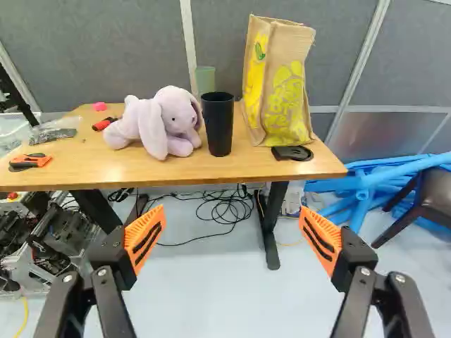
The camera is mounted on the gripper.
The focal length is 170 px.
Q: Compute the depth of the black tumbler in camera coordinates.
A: about 44.4 cm
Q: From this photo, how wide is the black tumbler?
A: about 7.4 cm
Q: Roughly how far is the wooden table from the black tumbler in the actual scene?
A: about 12.3 cm
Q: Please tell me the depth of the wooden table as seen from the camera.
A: about 46.9 cm
